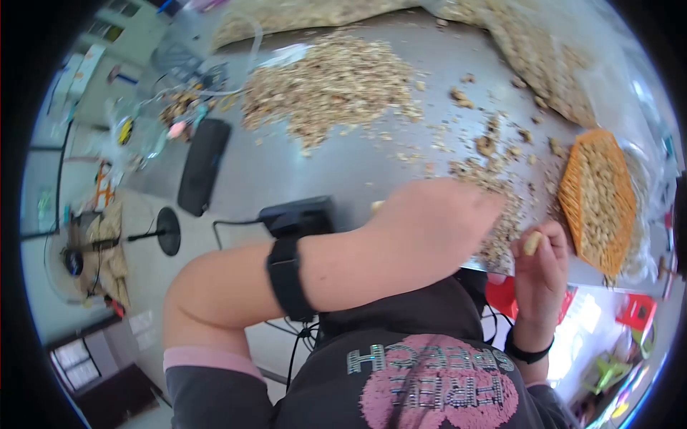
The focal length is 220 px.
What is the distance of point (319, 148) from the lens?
0.27 meters

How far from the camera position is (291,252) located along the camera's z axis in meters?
0.15

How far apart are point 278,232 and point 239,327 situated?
89 millimetres

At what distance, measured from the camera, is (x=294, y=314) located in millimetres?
151

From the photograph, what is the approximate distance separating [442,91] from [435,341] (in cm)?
31.5

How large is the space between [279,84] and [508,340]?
0.48 metres

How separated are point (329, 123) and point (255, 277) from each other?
0.21 meters

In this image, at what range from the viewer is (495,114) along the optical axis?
0.23 meters

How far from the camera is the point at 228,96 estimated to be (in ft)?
0.93

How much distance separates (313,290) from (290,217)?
67 mm

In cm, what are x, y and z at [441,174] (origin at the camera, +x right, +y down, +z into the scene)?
(10.4, -6.5, 25.2)

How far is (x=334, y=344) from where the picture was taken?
0.23 metres

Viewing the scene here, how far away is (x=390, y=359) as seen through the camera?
0.589ft

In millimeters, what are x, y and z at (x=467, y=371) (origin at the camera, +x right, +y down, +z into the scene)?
(112, 146, 167)

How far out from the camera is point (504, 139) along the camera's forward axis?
23.7 centimetres

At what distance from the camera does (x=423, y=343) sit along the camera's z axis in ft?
0.67

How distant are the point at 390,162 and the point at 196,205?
0.32 meters

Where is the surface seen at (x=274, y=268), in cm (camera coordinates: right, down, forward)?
(-5.8, 2.9, 14.7)
